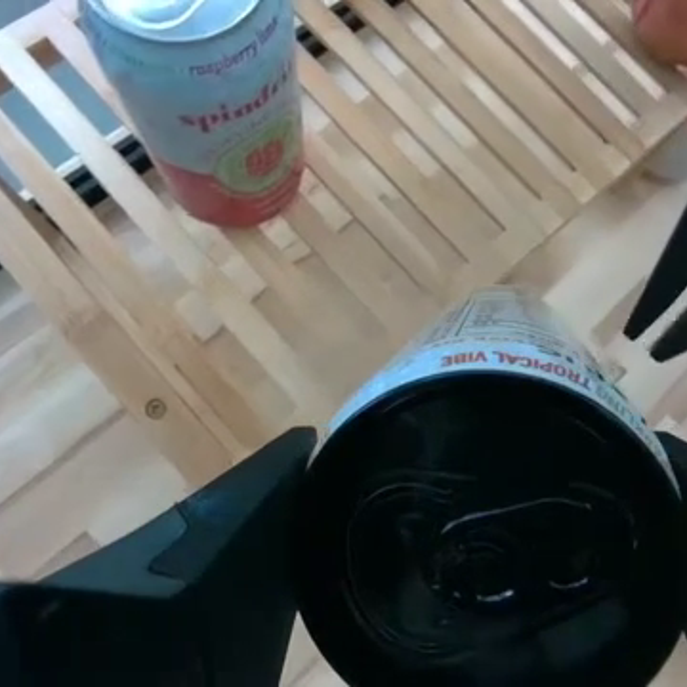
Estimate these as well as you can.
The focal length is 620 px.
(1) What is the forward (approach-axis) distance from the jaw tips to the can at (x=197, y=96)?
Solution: 11.0 centimetres
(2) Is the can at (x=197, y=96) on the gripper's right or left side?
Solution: left
